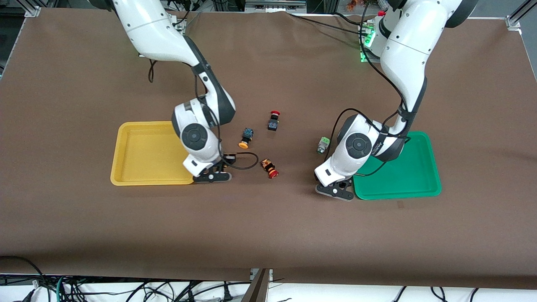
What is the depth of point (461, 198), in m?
1.05
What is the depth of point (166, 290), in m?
0.95
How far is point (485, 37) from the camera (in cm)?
129.0
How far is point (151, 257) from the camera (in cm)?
97.9
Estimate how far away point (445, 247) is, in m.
0.99
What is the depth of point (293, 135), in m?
1.13
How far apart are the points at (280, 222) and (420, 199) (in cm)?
53.9
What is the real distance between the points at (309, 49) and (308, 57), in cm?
3.7
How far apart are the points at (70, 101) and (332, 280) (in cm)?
129.0
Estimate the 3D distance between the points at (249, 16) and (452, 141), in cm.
106.3
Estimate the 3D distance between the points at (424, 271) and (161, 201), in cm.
99.0
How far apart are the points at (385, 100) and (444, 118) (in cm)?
25.5
